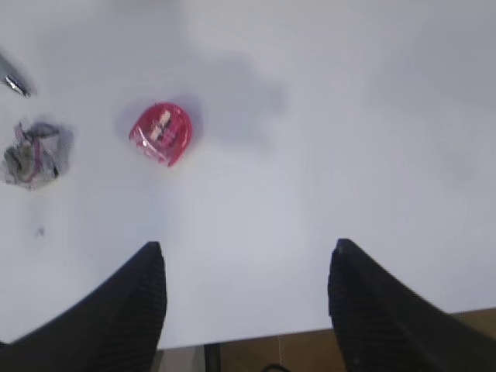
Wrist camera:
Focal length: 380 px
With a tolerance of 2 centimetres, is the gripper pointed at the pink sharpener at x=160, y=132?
no
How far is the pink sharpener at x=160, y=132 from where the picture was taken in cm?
26.3 centimetres
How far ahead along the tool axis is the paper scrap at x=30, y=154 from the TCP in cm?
13.8 centimetres
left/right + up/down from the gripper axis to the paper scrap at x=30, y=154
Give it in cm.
13.9 centimetres to the left, 2.1 centimetres down
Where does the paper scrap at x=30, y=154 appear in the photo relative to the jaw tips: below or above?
above
